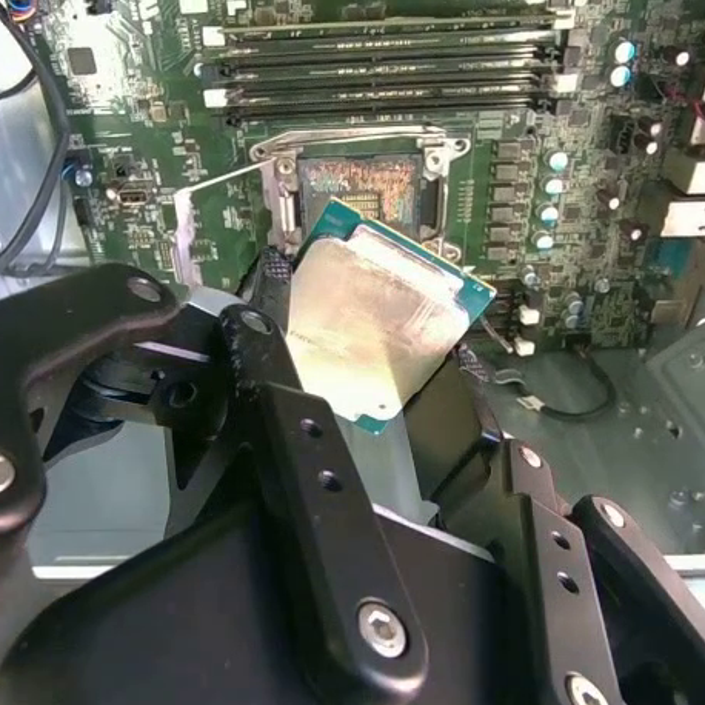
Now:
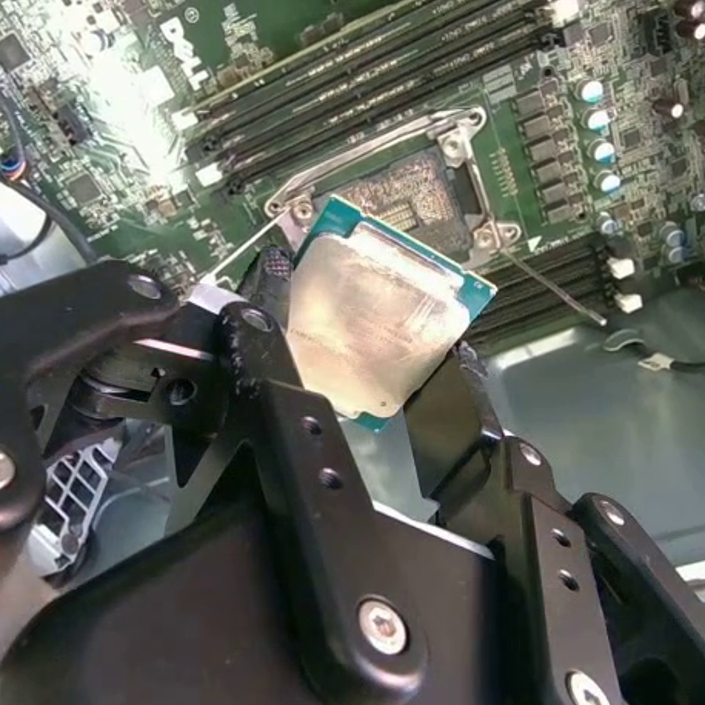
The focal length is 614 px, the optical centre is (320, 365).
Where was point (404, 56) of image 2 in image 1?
[423, 66]
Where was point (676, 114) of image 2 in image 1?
[612, 206]
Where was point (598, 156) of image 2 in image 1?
[543, 216]
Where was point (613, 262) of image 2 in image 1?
[524, 309]
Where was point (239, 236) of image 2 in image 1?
[217, 167]
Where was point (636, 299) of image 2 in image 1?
[530, 346]
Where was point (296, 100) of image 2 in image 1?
[317, 64]
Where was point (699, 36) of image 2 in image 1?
[649, 151]
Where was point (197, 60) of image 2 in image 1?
out of view
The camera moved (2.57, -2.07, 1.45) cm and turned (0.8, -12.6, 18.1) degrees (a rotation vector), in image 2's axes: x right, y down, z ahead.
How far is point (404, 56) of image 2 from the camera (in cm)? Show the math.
Match in image 1: (423, 66)
Lens distortion: small
With the camera's turn undone = (423, 66) rotated by (-0.8, 12.6, -18.1) degrees = (462, 24)
Disparity in x = 462 − 404 = 58 px
Pixels from centre = 462 − 320 = 142 px
Depth = (focal length × move right − pixels from centre × move ahead) ÷ disparity = (614 × 2.57 − 142 × 1.45) ÷ 58 = (1577.98 − 205.9) ÷ 58 = 1372.08 ÷ 58 = 23.7 cm
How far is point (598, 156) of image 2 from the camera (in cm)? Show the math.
Match in image 1: (543, 216)
Lens distortion: small
With the camera's turn undone = (543, 216) rotated by (-0.8, 12.6, -18.1) degrees = (643, 120)
Disparity in x = 643 − 598 = 45 px
Pixels from centre = 643 − 320 = 323 px
Depth = (focal length × move right − pixels from centre × move ahead) ÷ disparity = (614 × 2.57 − 323 × 1.45) ÷ 45 = (1577.98 − 468.35) ÷ 45 = 1109.63 ÷ 45 = 24.7 cm
